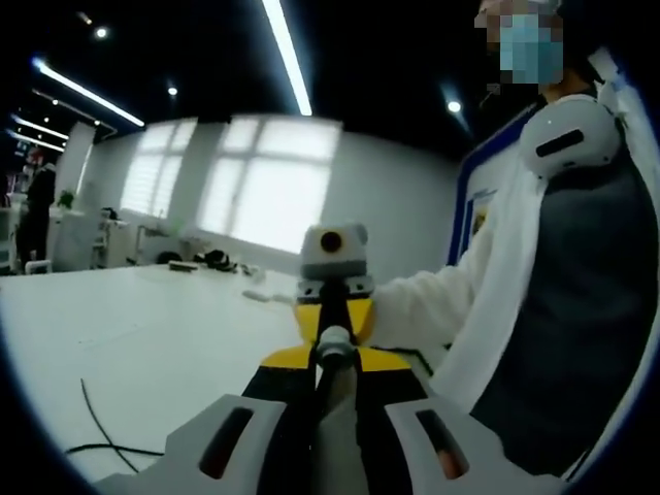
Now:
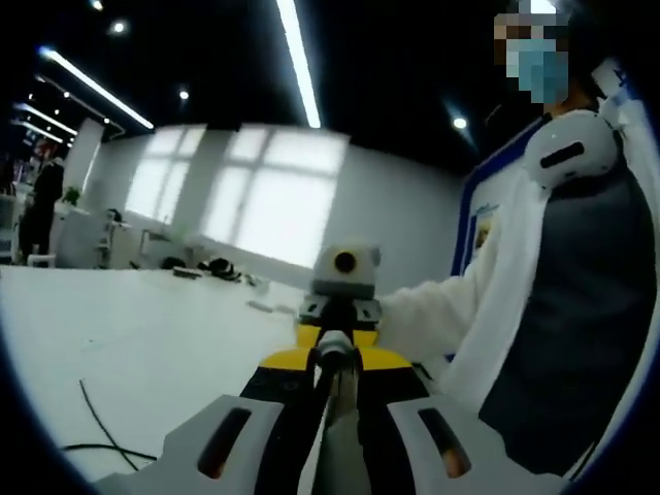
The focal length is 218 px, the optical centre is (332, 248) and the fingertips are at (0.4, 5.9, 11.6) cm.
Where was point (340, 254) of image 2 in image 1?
[326, 234]
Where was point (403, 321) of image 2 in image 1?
[400, 310]
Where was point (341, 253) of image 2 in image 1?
[327, 233]
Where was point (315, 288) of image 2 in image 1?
[306, 272]
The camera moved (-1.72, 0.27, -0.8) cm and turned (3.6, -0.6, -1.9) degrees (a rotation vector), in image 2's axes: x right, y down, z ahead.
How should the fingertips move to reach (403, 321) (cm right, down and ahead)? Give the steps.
Match in image 1: (400, 310)
Lens distortion: small
Corrected for the turn = (400, 310) rotated by (-3.6, 0.6, 1.9) degrees = (402, 328)
Shift in y = 328 - 321 = 7 px, too small to triangulate
Depth ≈ 34.7 cm
Right of the camera ≈ 12.2 cm
Down from the camera ≈ 12.5 cm
Offset = (right, down, depth) - fingertips = (12.2, 12.5, 34.7) - (0.4, 5.9, 11.6) = (11.8, 6.6, 23.1) cm
Between the fingers? no
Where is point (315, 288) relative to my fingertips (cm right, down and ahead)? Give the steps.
Match in image 1: (306, 272)
Lens distortion: small
Corrected for the turn = (306, 272) rotated by (-3.6, 0.6, 1.9) degrees = (307, 285)
Shift in x = 307 - 315 = -8 px, too small to triangulate
Depth ≈ 25.2 cm
Right of the camera ≈ -2.1 cm
Down from the camera ≈ 4.7 cm
Offset = (right, down, depth) - fingertips = (-2.1, 4.7, 25.2) - (0.4, 5.9, 11.6) = (-2.5, -1.2, 13.6) cm
Between the fingers? no
